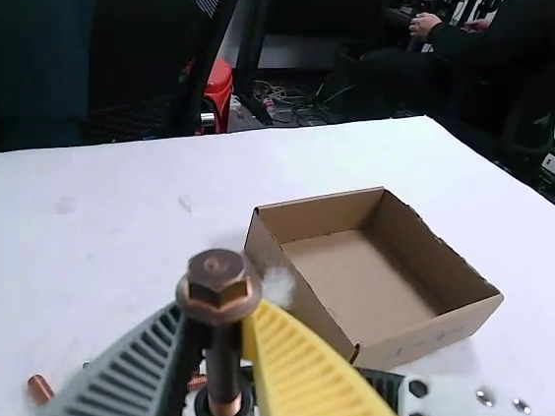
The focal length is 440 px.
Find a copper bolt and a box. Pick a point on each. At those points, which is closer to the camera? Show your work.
Copper bolt: pixel (41, 392), depth ≈ 29.4 cm
Box: pixel (385, 291), depth ≈ 45.2 cm
Depths: 29.4 < 45.2
Answer: copper bolt
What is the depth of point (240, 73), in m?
2.390
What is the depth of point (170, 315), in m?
0.113
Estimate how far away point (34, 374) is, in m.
0.314
